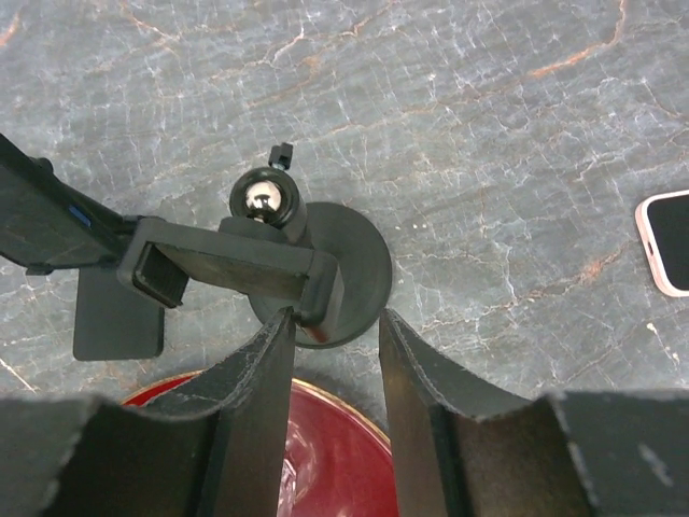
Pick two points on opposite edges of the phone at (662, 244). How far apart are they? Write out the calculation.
Real size ≈ 7.1 cm
Edges: (662, 194), (662, 290)
Apparent size = 290 - 194 = 96 px
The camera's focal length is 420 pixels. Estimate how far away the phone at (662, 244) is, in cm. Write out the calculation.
Distance = focal length × real size / apparent size = 420 × 7.1 / 96 = 31.1 cm
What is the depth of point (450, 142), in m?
0.342
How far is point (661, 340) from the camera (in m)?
0.299
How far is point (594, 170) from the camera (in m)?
0.328
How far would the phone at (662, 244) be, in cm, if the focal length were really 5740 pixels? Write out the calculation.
Distance = focal length × real size / apparent size = 5740 × 7.1 / 96 = 424.5 cm
